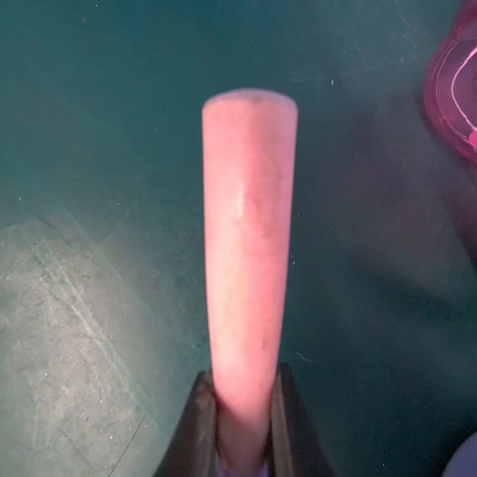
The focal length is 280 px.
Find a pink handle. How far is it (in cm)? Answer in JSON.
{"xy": [249, 118], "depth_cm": 6.5}
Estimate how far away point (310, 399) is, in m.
0.206
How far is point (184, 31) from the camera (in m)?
0.247
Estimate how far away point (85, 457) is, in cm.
17.8
